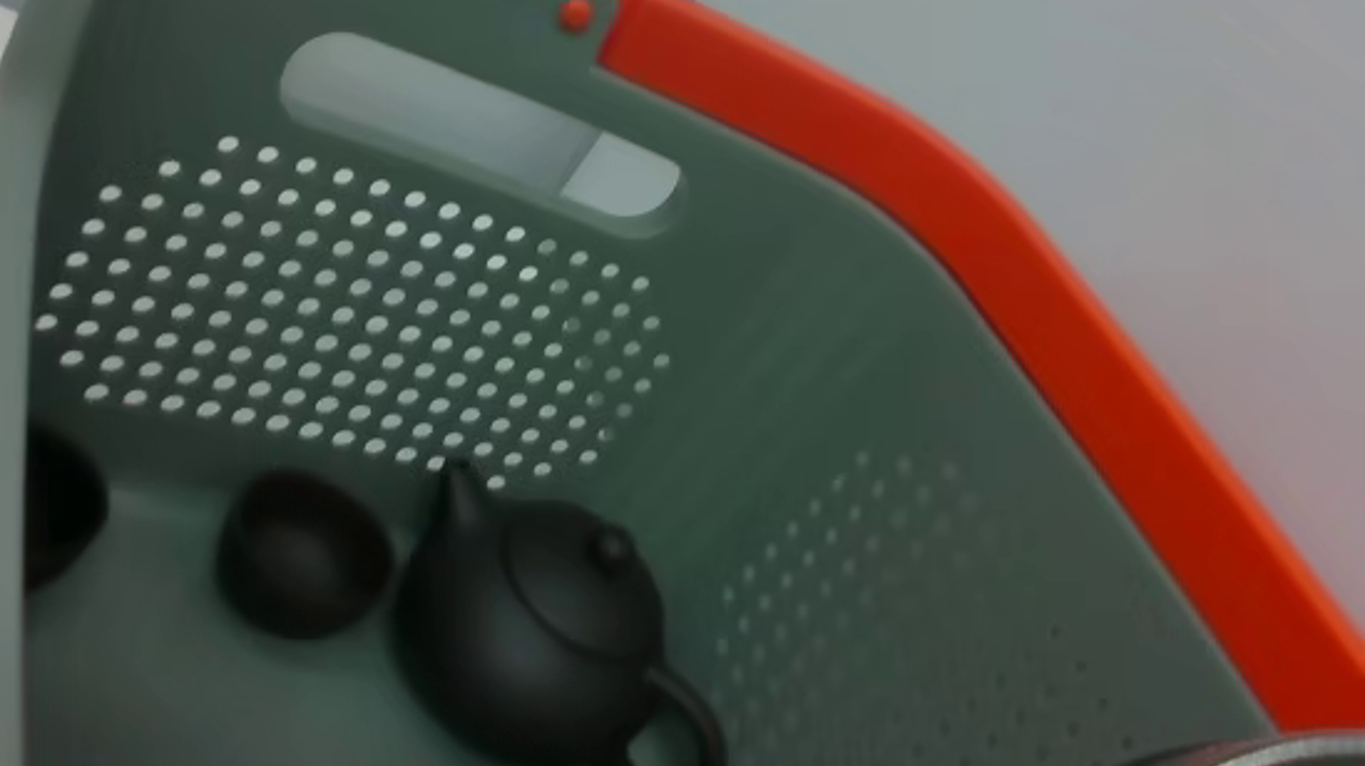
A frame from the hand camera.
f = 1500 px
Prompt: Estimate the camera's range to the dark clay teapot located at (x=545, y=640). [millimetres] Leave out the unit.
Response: 400

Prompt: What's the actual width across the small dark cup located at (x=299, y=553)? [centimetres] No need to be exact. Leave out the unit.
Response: 5

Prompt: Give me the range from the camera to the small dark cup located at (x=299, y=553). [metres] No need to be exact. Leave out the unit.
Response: 0.41

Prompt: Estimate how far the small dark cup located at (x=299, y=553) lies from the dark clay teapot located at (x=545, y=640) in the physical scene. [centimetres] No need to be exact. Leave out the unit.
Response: 7

